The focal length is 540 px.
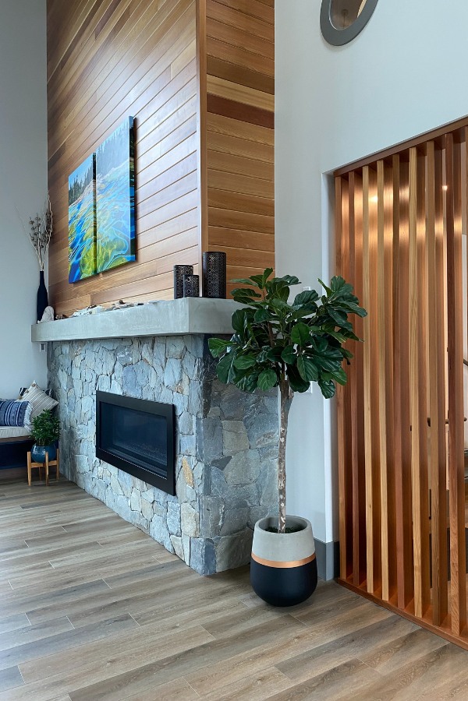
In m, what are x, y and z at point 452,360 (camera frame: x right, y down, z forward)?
(0.93, 0.04, 2.29)

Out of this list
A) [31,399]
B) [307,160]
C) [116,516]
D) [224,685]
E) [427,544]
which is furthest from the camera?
[31,399]

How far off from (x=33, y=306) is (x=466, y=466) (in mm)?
4477

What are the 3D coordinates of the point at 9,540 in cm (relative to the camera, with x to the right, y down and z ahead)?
(-146, 123, 349)

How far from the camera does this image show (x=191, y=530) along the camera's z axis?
3.00 metres

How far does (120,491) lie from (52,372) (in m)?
2.14

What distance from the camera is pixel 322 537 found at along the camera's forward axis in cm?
285

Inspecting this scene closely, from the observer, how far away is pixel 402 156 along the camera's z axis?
98.4 inches

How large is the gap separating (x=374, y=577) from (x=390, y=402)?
0.90 m

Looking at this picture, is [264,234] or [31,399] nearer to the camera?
[264,234]

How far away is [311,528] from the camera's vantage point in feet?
8.75

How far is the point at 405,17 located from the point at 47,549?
344 centimetres

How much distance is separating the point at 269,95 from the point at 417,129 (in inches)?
45.3

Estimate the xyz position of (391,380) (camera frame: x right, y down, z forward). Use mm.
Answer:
(758, 144, 2578)

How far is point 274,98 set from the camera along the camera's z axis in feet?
10.4

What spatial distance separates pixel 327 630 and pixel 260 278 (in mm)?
1612

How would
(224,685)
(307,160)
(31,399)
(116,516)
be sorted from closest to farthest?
(224,685) → (307,160) → (116,516) → (31,399)

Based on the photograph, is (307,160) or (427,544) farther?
(307,160)

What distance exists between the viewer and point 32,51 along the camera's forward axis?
5.78 metres

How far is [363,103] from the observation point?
2584mm

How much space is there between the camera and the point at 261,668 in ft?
6.80

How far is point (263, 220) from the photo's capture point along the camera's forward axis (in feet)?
10.3
